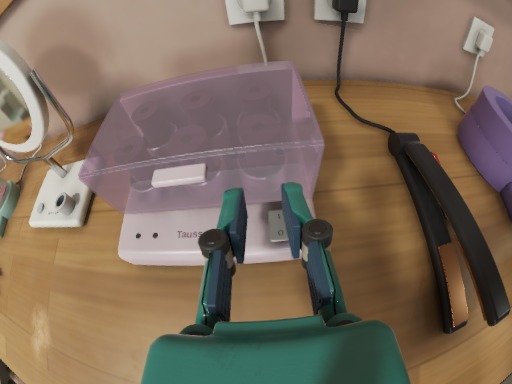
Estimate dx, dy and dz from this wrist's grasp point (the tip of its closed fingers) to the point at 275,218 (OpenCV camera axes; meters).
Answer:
(0.011, 0.008, 0.042)

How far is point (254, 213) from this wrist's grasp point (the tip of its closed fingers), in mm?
58

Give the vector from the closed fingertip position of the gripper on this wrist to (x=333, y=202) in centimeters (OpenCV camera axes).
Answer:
(8.1, -0.2, 9.8)

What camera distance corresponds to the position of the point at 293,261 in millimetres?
206

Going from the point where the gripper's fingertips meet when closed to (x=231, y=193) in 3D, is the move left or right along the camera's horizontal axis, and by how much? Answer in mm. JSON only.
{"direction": "left", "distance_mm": 20}

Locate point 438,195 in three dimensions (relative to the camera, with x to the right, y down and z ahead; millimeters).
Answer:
(186, 4, 170)

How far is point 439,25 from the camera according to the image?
0.219 meters

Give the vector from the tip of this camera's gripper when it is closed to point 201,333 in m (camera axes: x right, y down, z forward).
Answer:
(-0.023, 0.032, -0.076)

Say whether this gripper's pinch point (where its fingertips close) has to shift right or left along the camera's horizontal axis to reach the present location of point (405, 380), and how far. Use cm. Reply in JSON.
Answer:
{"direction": "right", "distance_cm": 3.0}

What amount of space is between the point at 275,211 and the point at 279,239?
0.024 meters

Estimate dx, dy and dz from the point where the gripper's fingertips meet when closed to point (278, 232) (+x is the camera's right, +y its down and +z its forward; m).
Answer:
(0.013, 0.019, 0.037)

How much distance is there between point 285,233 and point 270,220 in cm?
1.6

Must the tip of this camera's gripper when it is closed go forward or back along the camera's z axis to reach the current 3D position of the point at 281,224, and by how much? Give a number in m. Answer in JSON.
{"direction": "forward", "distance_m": 0.040}

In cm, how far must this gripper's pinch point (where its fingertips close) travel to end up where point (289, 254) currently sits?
6.2

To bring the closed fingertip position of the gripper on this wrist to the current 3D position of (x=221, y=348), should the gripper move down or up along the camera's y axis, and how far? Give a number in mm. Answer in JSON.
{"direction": "down", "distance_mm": 26}

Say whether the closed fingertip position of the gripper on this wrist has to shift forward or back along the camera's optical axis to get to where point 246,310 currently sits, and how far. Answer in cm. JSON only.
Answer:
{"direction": "forward", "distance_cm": 5.0}

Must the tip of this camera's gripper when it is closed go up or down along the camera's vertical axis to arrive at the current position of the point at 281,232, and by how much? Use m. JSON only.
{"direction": "down", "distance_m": 0.019}

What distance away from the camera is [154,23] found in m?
0.246

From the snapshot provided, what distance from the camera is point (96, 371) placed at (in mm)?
147
